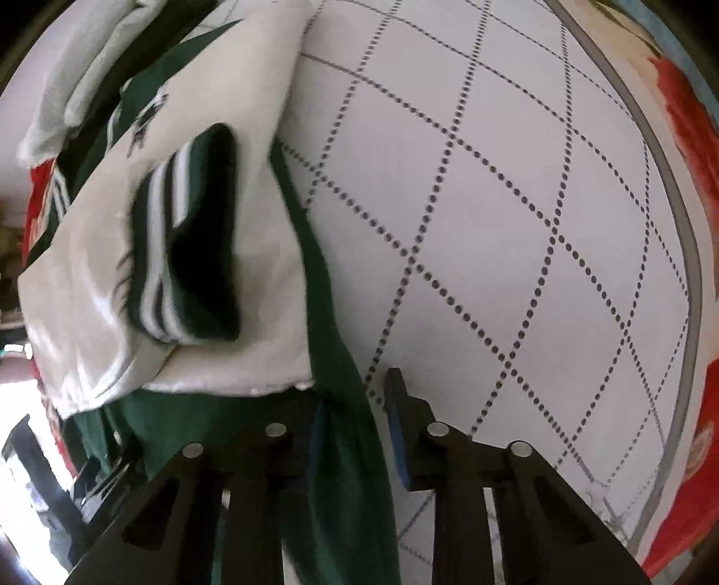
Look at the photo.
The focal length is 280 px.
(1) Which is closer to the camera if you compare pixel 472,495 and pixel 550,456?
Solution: Pixel 472,495
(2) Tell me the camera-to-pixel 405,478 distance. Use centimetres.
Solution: Roughly 6.3 cm
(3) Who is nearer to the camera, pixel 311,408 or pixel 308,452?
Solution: Pixel 308,452
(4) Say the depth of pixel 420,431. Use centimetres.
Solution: Roughly 7.7 cm
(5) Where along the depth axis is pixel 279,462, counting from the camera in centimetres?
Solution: Roughly 6.5 cm
